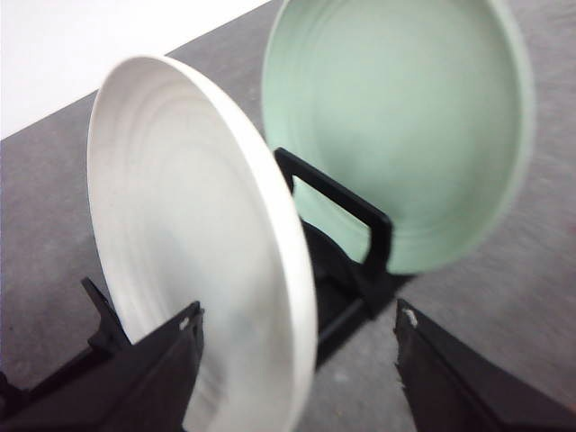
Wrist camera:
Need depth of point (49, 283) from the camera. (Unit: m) Roughly 0.341 m from the viewpoint.
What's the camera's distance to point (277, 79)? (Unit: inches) Close to 12.5 in.
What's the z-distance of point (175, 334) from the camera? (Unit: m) It's roughly 0.102 m from the lens.
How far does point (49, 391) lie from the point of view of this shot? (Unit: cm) Maybe 26.4 cm.
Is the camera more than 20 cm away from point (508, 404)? no
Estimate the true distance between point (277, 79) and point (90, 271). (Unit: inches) Just about 8.7 in.
